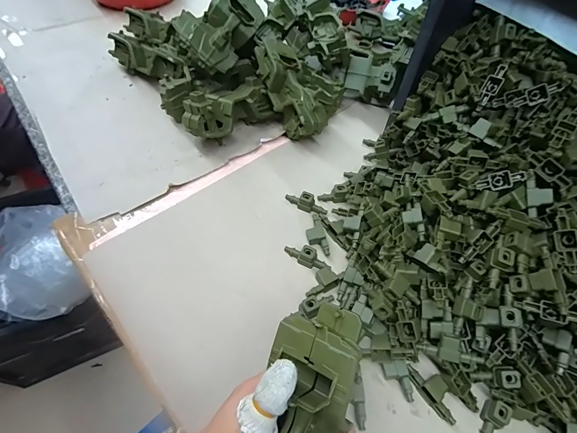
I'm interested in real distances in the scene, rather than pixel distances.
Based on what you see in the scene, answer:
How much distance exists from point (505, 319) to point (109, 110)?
72.5cm

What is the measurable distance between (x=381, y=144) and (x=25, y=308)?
0.78 metres

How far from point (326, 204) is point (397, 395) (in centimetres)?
27.3

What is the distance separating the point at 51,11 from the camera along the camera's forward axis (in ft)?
2.85

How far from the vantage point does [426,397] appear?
0.34m

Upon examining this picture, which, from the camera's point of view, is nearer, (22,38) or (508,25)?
(508,25)

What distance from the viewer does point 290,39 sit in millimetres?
684

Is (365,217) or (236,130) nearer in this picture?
(365,217)

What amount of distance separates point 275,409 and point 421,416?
0.631 ft

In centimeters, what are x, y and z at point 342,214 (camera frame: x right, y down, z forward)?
(8.0, -0.2, 47.2)

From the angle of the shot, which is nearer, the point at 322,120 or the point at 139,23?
the point at 322,120

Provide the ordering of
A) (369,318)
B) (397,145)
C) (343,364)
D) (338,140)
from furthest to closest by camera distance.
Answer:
(338,140) > (397,145) > (369,318) > (343,364)

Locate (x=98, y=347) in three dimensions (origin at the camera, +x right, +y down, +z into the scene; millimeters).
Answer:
(-593, 412, 1068)

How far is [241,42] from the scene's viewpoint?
0.61 m

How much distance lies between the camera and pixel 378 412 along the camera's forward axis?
342 mm

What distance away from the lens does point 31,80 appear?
712mm

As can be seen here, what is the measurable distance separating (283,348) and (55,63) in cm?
82.2

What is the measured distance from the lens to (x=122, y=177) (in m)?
0.54

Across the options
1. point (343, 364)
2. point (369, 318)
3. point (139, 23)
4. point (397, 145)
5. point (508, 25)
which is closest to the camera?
point (343, 364)

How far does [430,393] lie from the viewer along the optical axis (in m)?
0.34

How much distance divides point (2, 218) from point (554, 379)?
1.21 metres

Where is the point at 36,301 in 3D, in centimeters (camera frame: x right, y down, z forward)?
(-52.7, 17.9, 72.2)

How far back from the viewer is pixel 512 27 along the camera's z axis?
400 millimetres
